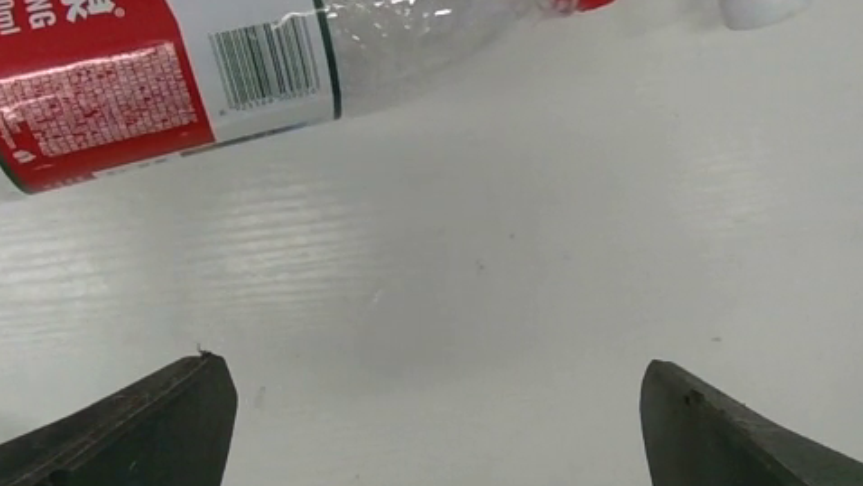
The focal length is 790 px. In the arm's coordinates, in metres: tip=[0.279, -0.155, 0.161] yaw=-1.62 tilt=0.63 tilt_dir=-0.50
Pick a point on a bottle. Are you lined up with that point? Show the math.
Bottle: at (18, 71)
Where the gripper would land if lowered vertically: (326, 201)
Error right in the picture ≈ -0.081 m
Error up in the picture ≈ 0.052 m
Picture right, in the arm's axes = (cos(yaw), sin(yaw)) = (cos(-1.62), sin(-1.62)) = (-0.049, -0.999)
Picture up, in the arm's axes = (-sin(yaw), cos(yaw)) = (0.999, -0.049)
Move = error right × picture right + error up × picture up = -0.081 × (-0.049, -0.999) + 0.052 × (0.999, -0.049) = (0.056, 0.078) m
Target = tip + move = (0.279, -0.155) + (0.056, 0.078) = (0.335, -0.077) m
Length of the move = √(0.056² + 0.078²) = 0.096 m
Lined up (within 0.02 m)? 0.096 ≥ 0.02, so no
